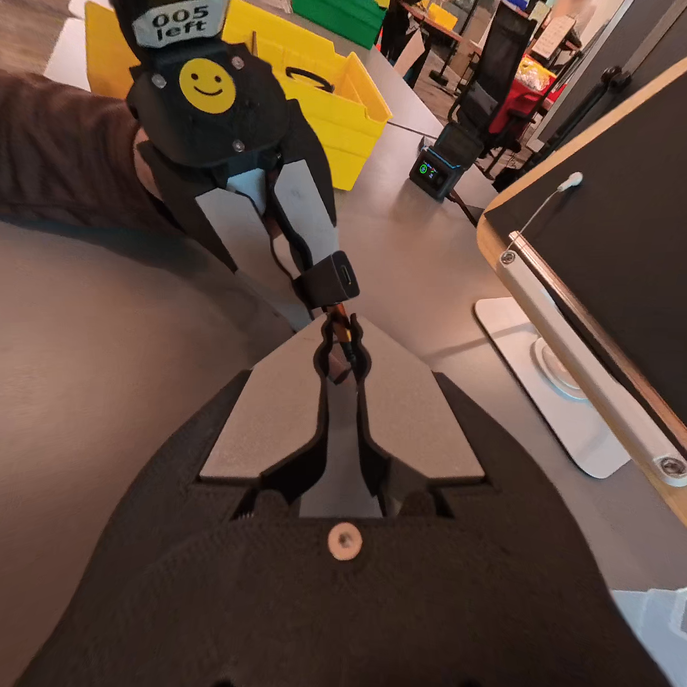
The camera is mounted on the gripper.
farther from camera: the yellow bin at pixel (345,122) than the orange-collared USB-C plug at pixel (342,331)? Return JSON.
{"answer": true}

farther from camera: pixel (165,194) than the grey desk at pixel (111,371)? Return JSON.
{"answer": false}

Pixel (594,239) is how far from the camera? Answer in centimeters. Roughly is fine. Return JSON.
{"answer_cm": 25}

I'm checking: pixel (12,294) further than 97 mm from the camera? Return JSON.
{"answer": true}

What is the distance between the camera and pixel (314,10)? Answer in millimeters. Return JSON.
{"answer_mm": 871}

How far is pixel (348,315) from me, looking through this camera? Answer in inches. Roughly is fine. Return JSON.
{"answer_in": 11}

